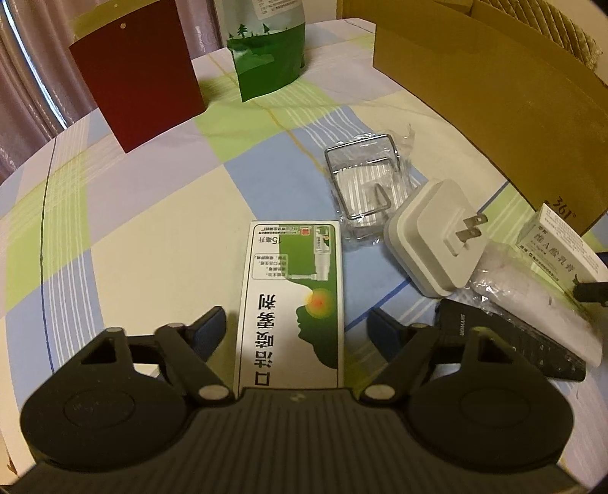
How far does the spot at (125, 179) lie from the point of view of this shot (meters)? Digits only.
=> 0.25
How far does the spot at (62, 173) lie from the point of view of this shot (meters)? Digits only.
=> 0.27
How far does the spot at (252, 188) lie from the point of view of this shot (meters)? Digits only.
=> 0.23
